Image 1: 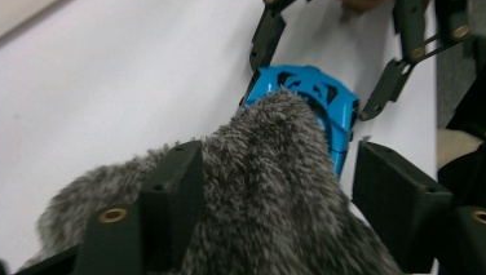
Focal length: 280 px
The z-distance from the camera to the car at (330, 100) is 165 mm.
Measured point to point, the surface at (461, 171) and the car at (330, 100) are 198 mm apart.
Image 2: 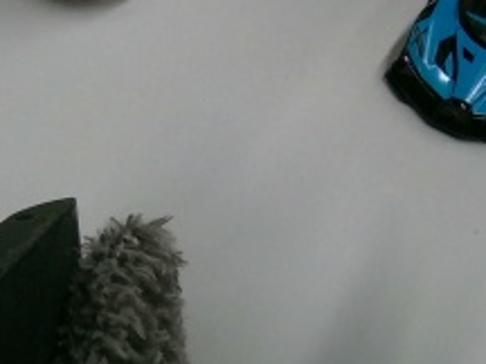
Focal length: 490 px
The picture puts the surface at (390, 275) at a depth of 167 mm.
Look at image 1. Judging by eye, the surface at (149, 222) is 67 mm from the camera.
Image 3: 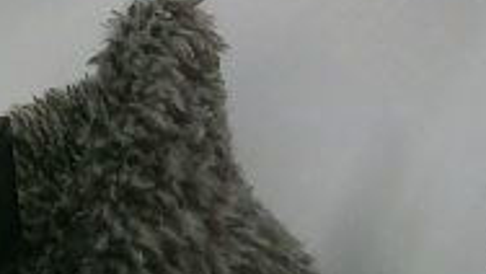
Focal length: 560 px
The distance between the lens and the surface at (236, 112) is 162 mm.
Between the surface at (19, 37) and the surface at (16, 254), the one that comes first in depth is the surface at (16, 254).
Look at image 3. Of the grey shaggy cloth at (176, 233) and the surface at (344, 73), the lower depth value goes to the grey shaggy cloth at (176, 233).
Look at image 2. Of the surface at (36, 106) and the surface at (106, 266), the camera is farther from the surface at (36, 106).
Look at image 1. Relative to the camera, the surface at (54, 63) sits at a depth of 210 mm.
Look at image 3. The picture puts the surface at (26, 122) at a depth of 118 mm.
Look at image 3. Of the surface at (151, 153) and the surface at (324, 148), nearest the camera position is the surface at (151, 153).
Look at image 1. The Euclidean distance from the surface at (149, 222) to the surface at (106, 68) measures 176 mm.
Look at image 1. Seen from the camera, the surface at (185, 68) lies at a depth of 208 mm.
